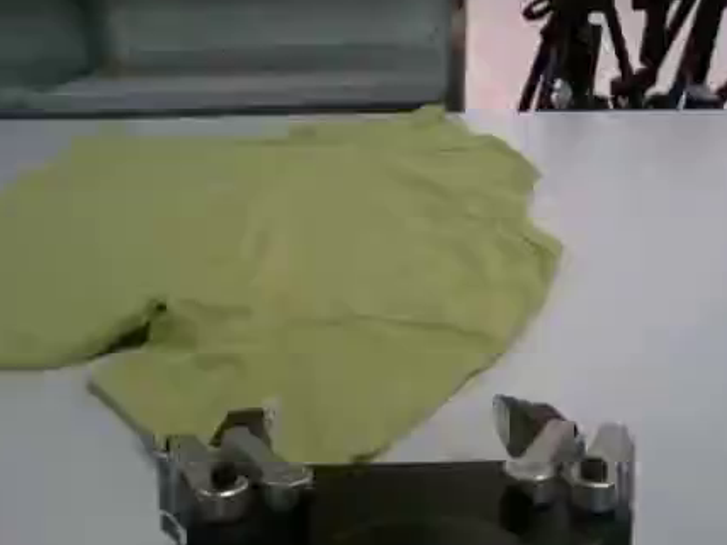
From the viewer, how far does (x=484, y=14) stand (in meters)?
1.34

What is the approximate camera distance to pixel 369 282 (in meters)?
0.37

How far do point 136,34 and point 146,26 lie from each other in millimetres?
40

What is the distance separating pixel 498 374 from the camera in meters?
0.28

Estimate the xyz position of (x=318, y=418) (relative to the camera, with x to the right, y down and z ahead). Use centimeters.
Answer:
(-2.1, 6.9, 26.5)

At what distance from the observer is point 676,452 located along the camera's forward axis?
232 mm

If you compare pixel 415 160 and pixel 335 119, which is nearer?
pixel 415 160

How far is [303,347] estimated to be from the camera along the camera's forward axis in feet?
1.03

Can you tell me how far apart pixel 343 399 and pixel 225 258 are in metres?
0.18

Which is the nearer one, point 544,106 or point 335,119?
point 335,119

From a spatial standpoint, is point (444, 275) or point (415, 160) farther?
point (415, 160)

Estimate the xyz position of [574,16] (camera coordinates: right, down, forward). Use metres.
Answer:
(0.408, -0.492, 1.087)

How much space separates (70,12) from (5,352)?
4.449ft

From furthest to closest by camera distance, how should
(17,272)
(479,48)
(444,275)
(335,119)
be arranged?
(479,48) > (335,119) > (17,272) > (444,275)

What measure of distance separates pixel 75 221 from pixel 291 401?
31.6 cm

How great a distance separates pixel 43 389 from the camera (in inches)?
11.90

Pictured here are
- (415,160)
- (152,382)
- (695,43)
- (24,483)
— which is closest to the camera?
(24,483)

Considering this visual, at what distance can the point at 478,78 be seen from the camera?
1420 millimetres

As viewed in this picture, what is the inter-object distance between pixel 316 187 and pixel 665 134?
35.8 cm

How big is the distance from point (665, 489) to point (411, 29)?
4.411 ft

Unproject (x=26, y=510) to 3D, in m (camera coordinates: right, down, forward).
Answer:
(-0.142, 0.100, 0.235)

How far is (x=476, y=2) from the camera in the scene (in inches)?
52.52

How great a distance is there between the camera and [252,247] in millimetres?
421
